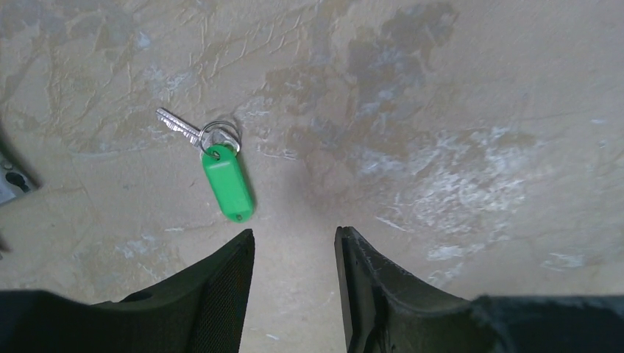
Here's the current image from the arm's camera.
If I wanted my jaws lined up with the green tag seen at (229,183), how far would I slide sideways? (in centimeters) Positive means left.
4.3
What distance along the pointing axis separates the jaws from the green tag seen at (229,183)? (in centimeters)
4.1
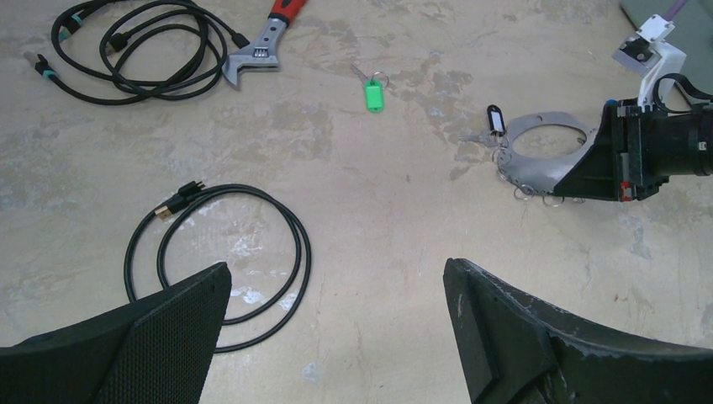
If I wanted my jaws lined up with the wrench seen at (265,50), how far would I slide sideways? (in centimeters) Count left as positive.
11.4
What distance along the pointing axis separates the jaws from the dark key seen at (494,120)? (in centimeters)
31.9
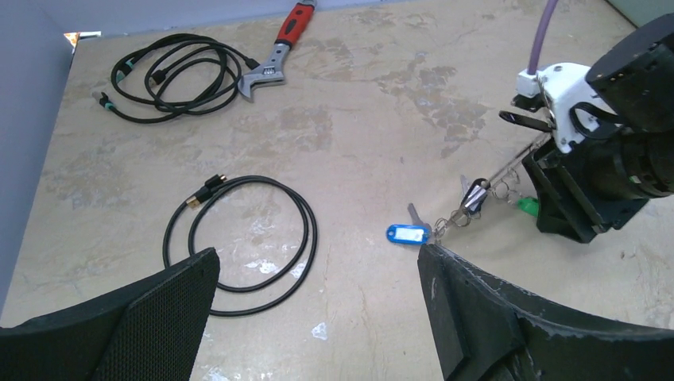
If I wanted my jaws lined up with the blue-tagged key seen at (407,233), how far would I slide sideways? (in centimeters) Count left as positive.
-8.1
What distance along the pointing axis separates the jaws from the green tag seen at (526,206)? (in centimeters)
17.9
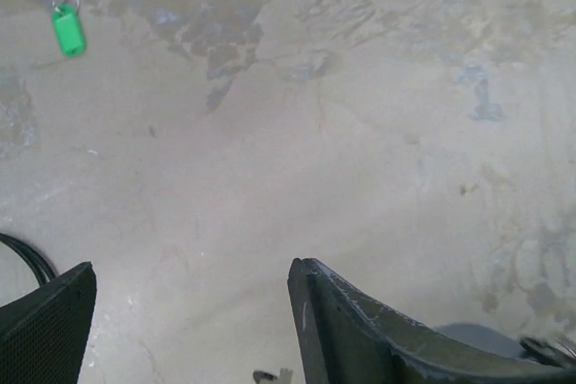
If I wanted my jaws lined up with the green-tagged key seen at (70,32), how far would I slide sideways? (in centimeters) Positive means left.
12.6
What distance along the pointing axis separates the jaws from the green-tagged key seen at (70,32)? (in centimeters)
28.5
